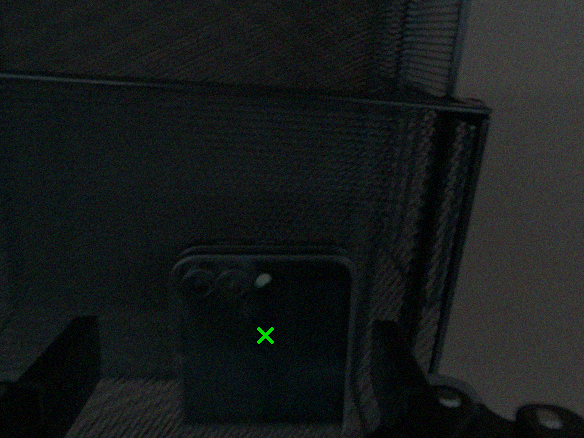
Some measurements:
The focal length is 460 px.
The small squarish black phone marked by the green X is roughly 2.9 in across.
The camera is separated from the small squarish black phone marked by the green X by 7.4 in.
